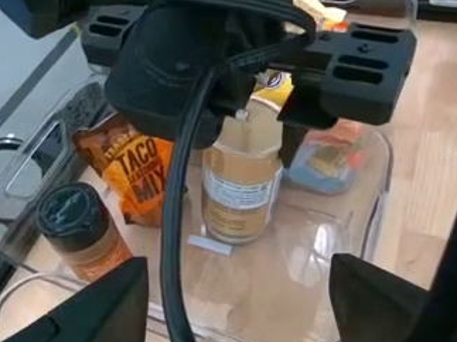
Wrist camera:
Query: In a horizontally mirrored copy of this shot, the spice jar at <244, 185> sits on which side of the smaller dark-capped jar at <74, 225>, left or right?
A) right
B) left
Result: B
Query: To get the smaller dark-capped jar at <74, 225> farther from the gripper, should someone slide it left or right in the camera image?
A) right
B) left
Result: B
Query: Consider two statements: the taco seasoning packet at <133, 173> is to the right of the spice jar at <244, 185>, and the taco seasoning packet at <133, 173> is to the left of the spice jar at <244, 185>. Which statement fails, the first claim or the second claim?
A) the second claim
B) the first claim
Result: B
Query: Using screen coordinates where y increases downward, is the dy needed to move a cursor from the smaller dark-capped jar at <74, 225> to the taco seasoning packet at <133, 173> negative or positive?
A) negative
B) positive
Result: A
